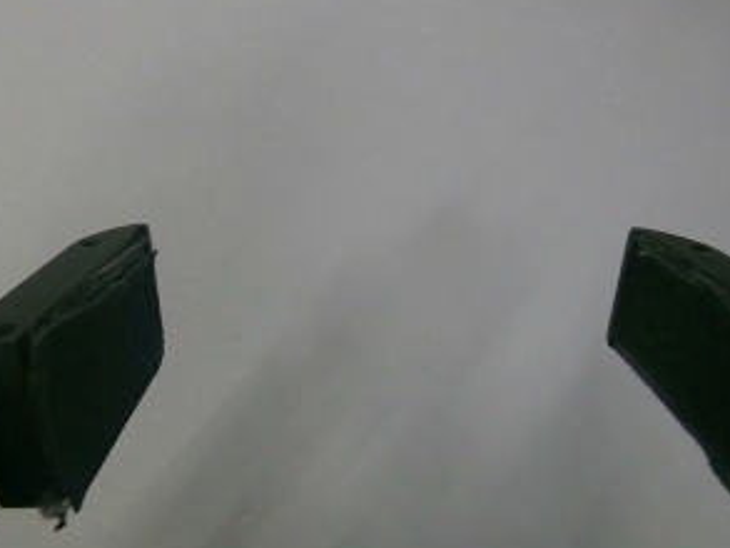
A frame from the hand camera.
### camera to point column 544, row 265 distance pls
Estimated at 162 mm.

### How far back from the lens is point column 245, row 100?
Around 179 mm.

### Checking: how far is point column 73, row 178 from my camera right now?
That's 167 mm.

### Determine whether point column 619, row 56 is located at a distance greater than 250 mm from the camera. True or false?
false

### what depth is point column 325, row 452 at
About 142 mm.

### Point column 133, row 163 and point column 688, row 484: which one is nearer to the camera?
Point column 688, row 484 is nearer the lens.

